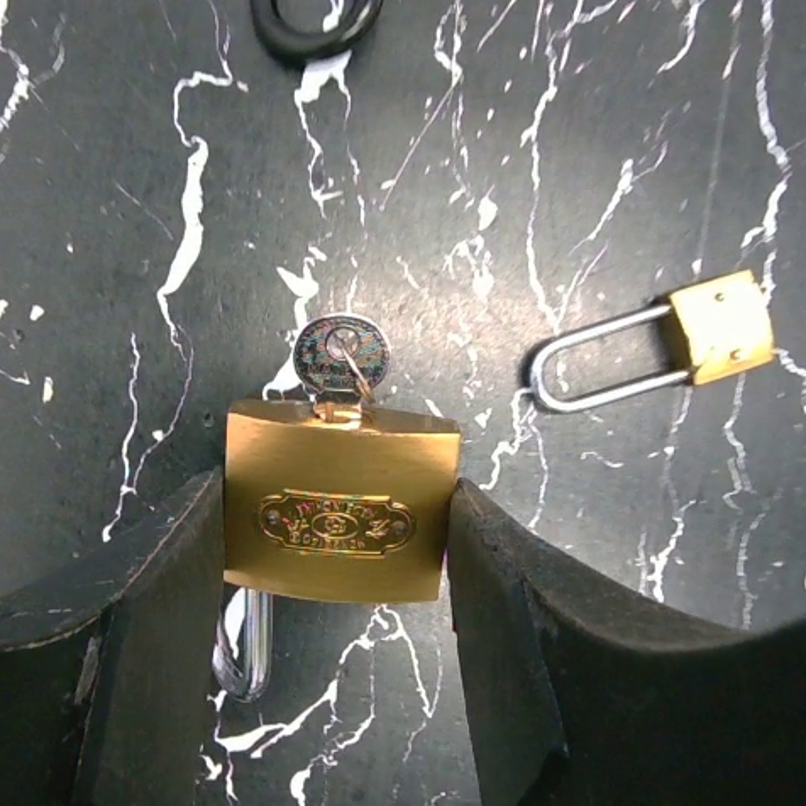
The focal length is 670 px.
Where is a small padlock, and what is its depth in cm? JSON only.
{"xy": [341, 483], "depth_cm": 13.5}
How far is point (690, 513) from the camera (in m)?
0.21
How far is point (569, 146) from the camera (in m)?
0.21
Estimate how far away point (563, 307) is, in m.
0.21
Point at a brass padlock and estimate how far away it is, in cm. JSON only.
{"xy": [720, 332], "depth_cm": 19.7}
